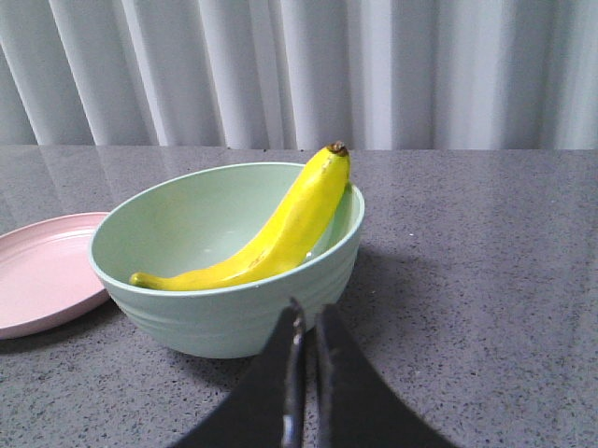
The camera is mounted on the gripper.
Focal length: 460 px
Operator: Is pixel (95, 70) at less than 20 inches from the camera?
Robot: No
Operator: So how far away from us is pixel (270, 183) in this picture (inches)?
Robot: About 16.4 inches
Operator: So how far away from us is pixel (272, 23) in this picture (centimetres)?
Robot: About 68.4 centimetres
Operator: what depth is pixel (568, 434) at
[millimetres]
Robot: About 258 millimetres
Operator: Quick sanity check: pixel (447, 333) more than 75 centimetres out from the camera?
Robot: No
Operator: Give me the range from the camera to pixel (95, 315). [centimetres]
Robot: About 40.0 centimetres
